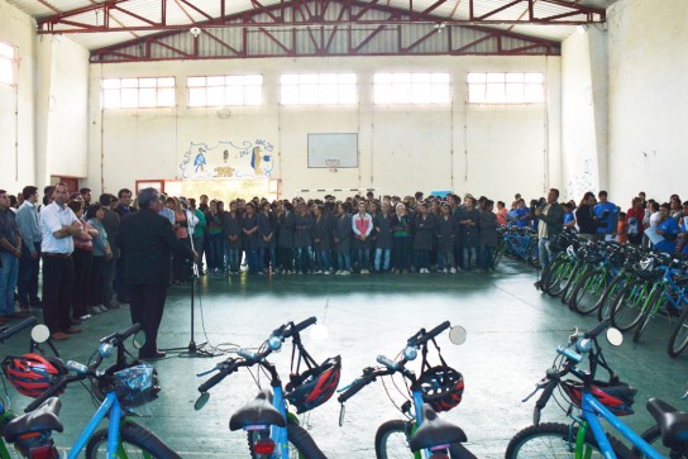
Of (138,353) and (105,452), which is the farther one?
(138,353)

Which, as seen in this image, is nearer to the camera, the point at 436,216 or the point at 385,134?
the point at 436,216

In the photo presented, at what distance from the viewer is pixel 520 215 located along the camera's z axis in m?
17.2

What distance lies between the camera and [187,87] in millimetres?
21683

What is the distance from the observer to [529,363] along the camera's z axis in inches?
239

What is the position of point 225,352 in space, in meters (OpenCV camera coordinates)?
(-1.17, 1.22, 6.32)

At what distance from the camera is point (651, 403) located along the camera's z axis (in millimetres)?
2639

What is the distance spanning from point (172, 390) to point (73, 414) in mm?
851

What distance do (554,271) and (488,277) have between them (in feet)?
9.09

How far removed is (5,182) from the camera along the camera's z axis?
16631mm

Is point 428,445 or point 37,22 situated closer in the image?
point 428,445

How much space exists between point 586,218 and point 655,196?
17.8ft

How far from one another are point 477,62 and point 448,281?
11787 mm

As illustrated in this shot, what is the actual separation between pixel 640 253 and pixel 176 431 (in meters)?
6.12

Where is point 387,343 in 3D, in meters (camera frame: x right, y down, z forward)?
(0.46, 1.21, 6.84)

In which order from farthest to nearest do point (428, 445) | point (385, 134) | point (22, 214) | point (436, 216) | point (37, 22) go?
point (385, 134)
point (37, 22)
point (436, 216)
point (22, 214)
point (428, 445)

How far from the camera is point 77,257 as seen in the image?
25.6 ft

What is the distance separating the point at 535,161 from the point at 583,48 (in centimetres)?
405

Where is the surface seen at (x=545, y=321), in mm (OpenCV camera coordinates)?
(2517, 1153, 8059)

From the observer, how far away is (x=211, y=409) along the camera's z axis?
4781 millimetres

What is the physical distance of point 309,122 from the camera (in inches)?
851

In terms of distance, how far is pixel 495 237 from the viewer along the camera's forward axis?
13863mm

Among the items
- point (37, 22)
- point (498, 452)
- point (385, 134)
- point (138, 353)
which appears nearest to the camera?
point (498, 452)
